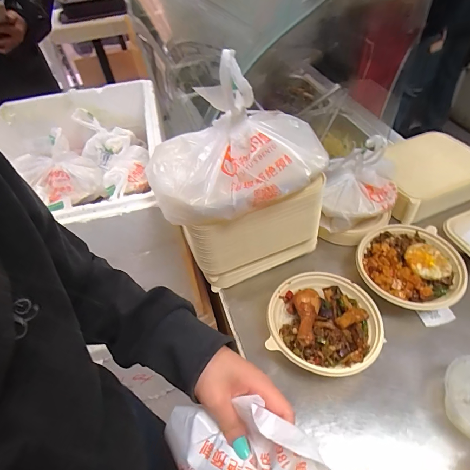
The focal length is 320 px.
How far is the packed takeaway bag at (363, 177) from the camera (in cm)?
66.0
